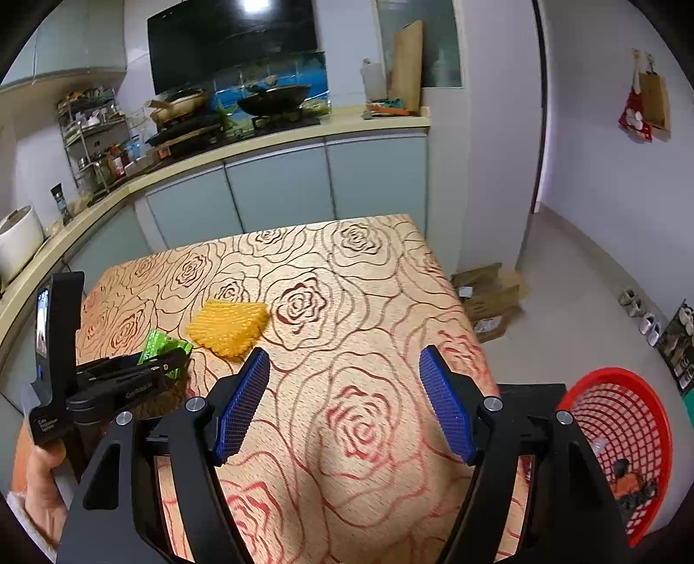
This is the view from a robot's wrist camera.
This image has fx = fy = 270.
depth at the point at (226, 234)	963 mm
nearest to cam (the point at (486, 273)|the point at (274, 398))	The point at (274, 398)
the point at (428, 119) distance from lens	798 mm
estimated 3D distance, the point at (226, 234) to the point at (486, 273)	1030 mm
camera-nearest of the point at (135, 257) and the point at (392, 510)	The point at (392, 510)
